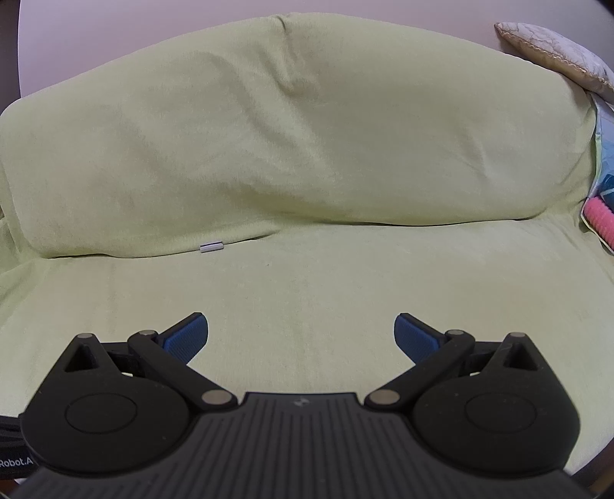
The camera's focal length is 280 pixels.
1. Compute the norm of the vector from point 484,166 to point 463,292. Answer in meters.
Around 0.319 meters, point to point.
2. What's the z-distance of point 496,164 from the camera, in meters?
I'd estimate 0.538 meters.
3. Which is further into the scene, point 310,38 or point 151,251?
Point 151,251, by depth.
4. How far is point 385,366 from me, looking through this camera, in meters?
About 0.322 meters.
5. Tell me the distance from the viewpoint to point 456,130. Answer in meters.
Its depth is about 0.514 meters.
